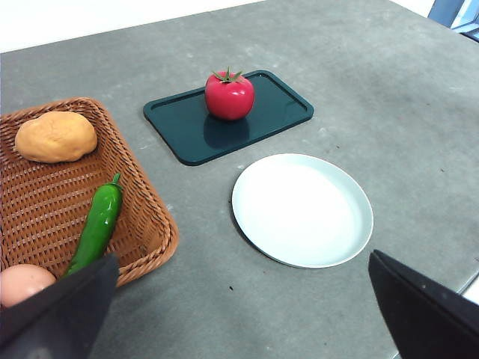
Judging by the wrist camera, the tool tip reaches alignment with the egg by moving down.
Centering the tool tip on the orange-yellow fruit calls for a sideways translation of 0.233 metres left.
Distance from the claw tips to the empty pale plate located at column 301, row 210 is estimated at 0.348 metres.
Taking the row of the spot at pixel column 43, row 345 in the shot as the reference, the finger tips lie above it.
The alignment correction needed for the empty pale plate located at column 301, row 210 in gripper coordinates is 0.076 metres right and 0.130 metres down.
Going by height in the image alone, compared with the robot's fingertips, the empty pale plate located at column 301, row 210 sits higher.
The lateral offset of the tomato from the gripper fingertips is 0.024 metres left.
